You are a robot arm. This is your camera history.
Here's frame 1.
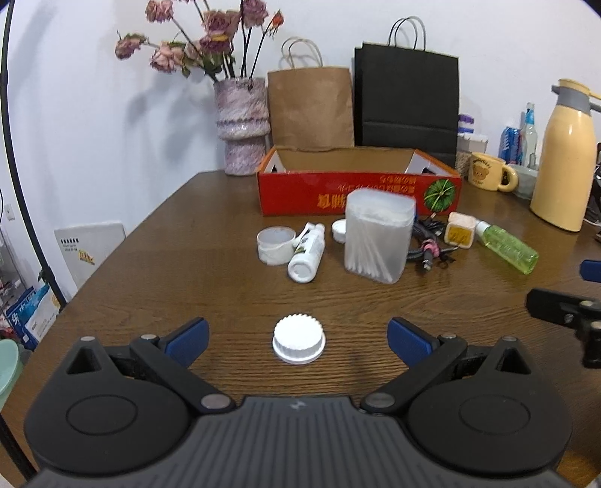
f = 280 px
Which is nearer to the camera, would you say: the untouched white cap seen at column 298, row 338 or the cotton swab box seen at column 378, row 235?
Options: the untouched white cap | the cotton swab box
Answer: the untouched white cap
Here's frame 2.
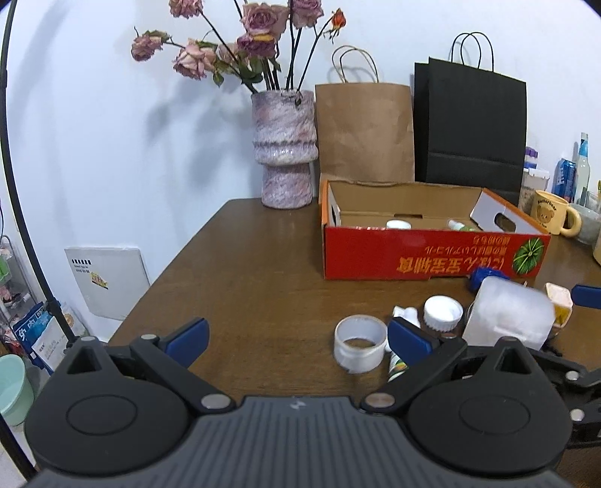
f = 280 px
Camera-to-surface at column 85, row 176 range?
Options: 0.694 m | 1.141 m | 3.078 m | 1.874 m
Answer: 0.694 m
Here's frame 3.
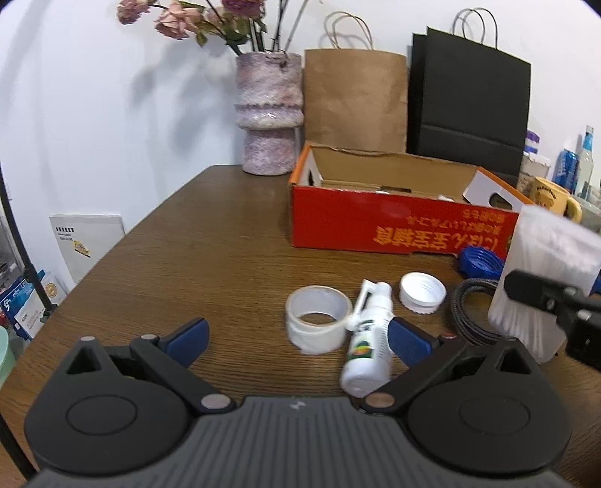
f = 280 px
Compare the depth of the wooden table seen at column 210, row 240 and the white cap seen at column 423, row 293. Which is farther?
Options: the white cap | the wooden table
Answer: the wooden table
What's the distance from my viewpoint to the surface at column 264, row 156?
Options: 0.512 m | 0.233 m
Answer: 0.512 m
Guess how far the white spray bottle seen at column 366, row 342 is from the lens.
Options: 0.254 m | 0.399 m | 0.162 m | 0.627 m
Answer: 0.162 m
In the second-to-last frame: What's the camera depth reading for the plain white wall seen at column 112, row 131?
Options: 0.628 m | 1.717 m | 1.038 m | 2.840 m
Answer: 0.628 m
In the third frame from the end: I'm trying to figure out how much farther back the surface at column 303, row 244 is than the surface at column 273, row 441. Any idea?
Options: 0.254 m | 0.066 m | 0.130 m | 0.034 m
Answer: 0.254 m
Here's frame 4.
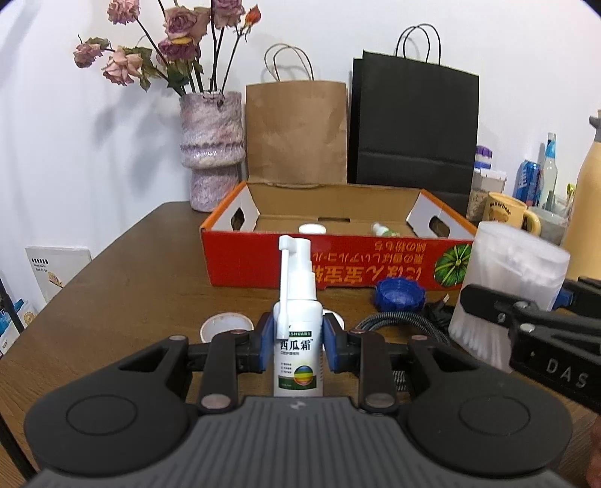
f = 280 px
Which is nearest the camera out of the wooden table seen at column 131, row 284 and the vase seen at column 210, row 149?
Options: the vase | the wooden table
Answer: the wooden table
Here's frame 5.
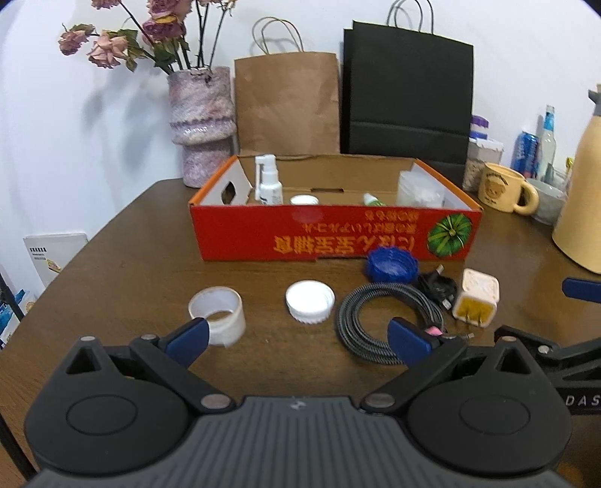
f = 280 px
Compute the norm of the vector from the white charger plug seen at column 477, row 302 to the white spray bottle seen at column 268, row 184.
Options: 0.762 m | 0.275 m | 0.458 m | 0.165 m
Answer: 0.275 m
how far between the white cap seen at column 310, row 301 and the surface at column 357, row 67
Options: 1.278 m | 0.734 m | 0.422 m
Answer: 0.422 m
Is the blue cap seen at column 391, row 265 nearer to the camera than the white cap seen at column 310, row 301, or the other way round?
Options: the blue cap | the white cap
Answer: the white cap
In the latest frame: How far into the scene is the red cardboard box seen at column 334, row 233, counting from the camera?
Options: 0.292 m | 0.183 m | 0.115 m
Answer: 0.292 m
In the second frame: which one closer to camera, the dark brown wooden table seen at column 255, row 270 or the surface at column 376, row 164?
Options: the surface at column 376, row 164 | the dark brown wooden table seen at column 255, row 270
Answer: the dark brown wooden table seen at column 255, row 270
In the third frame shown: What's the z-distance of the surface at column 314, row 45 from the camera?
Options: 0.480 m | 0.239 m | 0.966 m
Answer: 0.480 m
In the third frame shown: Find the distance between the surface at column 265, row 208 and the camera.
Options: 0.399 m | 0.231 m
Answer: 0.399 m
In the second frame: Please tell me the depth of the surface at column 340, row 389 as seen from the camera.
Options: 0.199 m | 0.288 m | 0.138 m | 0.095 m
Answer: 0.199 m
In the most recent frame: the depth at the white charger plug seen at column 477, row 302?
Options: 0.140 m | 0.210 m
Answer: 0.210 m
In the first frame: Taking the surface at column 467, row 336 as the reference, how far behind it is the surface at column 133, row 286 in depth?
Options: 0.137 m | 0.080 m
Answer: 0.080 m
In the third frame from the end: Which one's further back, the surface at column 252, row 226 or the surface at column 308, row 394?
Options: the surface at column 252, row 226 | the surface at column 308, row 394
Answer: the surface at column 252, row 226
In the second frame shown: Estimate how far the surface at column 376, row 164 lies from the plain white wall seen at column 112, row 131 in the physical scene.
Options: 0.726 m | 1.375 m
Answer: 0.726 m
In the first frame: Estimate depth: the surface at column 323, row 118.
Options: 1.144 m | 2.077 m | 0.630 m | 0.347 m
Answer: 0.630 m
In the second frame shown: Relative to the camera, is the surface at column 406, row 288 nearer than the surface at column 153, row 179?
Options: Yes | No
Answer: Yes
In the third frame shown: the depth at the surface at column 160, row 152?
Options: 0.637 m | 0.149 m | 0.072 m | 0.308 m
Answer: 0.637 m
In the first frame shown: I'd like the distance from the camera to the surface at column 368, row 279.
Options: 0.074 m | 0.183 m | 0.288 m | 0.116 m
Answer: 0.288 m
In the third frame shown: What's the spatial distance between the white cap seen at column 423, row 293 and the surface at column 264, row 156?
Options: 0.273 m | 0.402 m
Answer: 0.402 m
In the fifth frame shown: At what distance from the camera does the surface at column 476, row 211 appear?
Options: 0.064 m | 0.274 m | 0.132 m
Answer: 0.274 m
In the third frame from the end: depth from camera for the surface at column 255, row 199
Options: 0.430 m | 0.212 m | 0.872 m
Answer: 0.430 m
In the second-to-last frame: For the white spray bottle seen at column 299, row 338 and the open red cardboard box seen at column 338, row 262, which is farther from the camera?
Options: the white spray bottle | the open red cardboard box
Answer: the open red cardboard box
